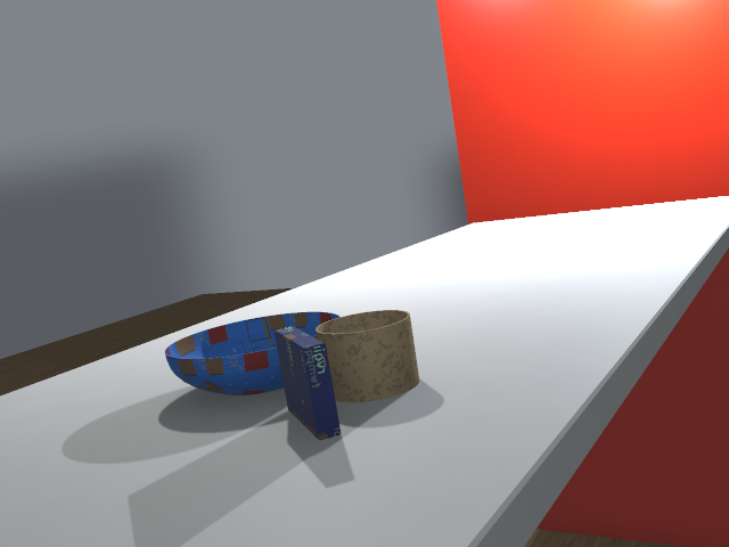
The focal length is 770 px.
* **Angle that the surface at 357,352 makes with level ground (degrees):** 89 degrees
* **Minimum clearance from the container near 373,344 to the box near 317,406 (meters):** 0.02 meters
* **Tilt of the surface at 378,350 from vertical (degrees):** 0 degrees
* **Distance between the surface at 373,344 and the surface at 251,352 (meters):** 0.09 meters
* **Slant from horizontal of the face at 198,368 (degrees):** 80 degrees
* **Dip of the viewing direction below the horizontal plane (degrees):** 8 degrees
